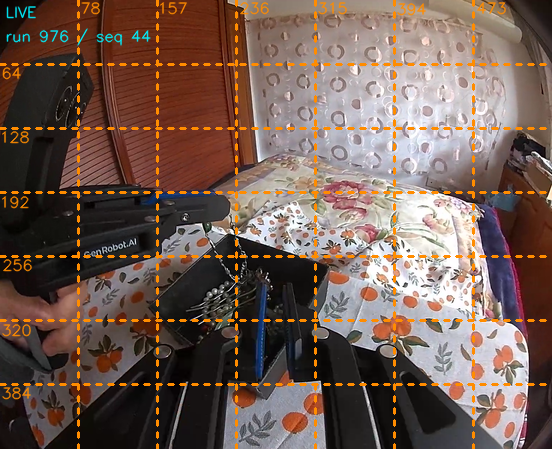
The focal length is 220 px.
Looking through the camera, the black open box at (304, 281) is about 0.22 metres away.
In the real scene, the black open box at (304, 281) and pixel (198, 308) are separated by 0.12 metres, point to point.
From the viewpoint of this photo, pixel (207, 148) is 1.10 metres away.
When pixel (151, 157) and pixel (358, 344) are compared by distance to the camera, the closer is pixel (358, 344).
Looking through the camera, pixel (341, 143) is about 1.85 metres away.
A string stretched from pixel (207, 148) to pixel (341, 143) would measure 1.27 metres.
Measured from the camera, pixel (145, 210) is 0.09 metres away.
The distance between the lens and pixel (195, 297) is 0.22 metres.
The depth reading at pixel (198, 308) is 0.22 metres.
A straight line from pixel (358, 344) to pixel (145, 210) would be 0.21 metres long.
